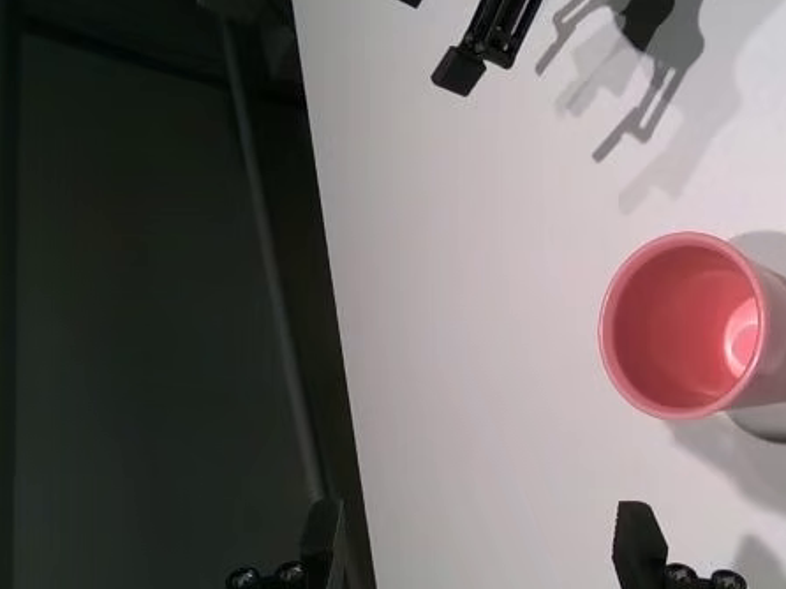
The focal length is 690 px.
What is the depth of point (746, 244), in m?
0.316
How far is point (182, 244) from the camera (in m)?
1.163
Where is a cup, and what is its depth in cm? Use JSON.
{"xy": [705, 334], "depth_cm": 30.9}
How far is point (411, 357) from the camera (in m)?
0.514
